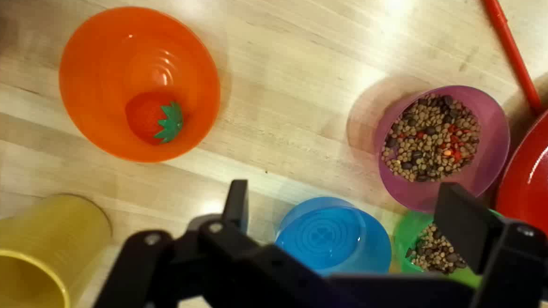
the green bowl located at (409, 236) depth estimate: 13.5in.
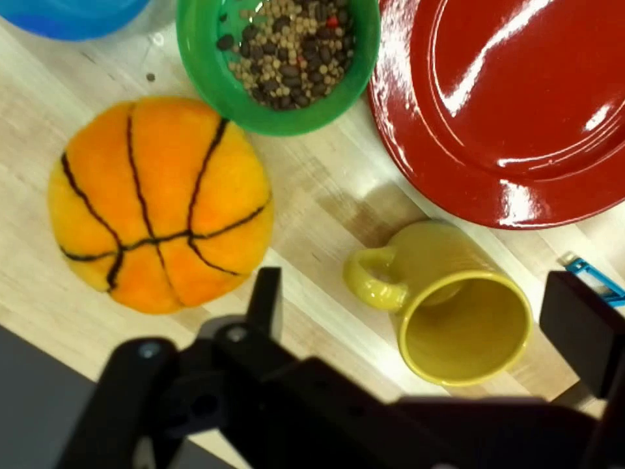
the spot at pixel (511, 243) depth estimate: 15.6in.
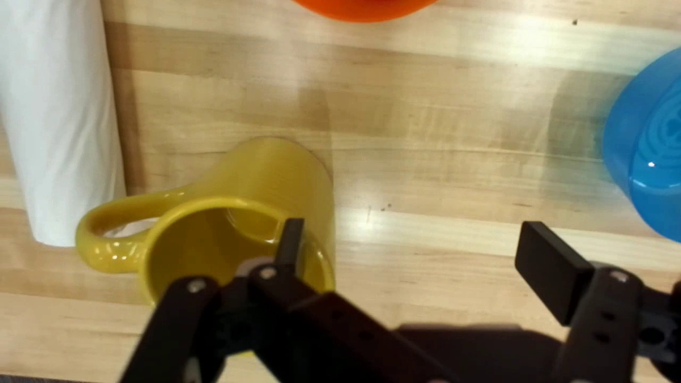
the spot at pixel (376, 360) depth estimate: 2.9in.
